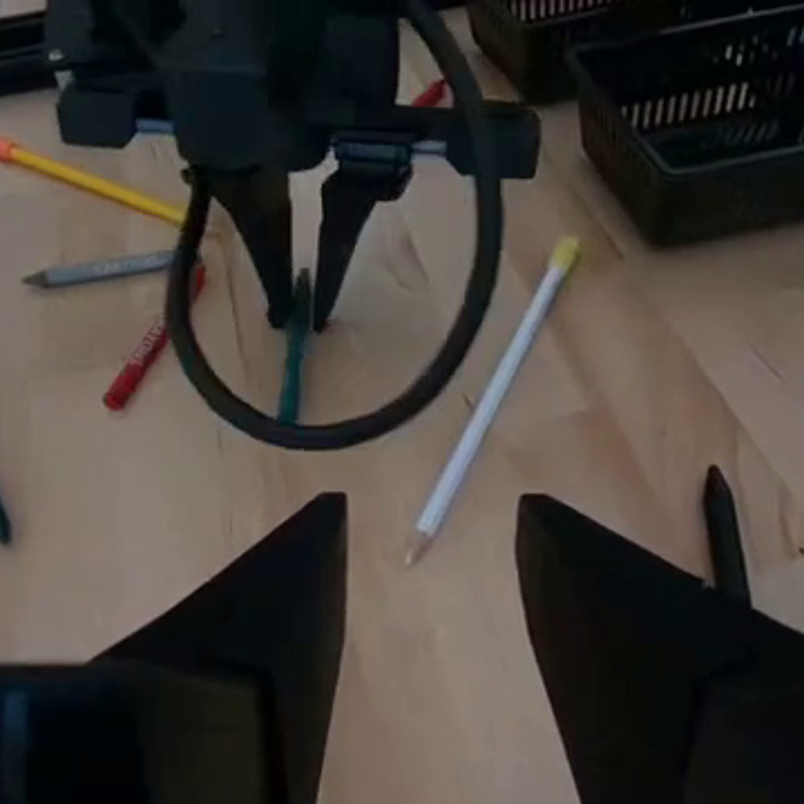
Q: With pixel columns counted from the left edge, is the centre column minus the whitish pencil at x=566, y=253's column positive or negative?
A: Negative.
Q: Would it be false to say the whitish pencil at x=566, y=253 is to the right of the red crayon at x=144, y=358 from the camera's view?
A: No.
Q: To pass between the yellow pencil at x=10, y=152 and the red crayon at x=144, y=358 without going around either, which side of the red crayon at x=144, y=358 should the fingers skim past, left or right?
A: Left.
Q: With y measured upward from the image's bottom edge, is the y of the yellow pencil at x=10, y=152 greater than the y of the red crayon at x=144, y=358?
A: Yes.
